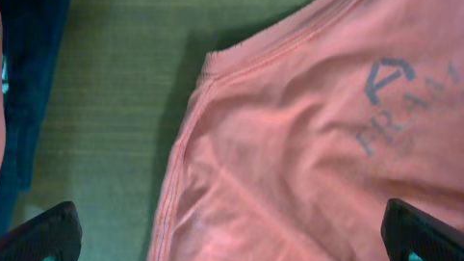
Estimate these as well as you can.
Reading the photo right to left like a line of Arabic text, do you come to the T-shirt @ (369, 106) before or after the photo's centre?

Before

If you push the T-shirt @ (369, 106) toward the centre of the photo, on which side of it are you, right or left?

Right

